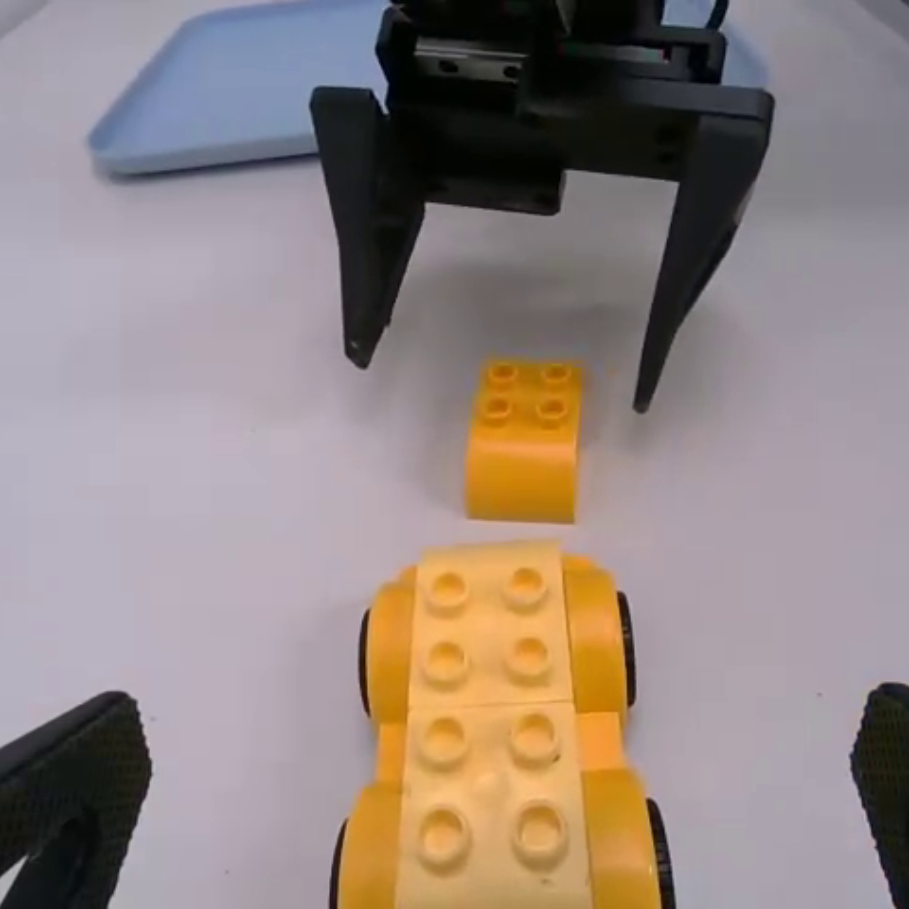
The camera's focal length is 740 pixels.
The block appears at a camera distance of 21 centimetres.
